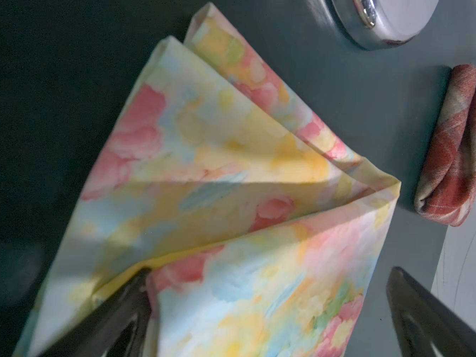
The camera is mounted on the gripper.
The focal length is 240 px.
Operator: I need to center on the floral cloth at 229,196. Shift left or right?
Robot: left
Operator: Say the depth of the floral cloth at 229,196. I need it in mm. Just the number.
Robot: 104
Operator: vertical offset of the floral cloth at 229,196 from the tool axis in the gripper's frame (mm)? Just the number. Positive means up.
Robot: 24
